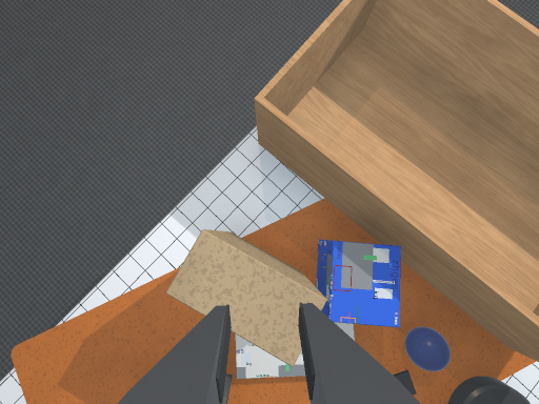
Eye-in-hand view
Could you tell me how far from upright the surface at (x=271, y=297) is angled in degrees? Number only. 90
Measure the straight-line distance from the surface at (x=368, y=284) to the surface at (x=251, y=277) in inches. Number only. 5.0
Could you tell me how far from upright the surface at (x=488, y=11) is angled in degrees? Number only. 0
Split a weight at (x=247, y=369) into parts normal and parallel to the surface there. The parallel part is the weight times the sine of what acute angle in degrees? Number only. 0
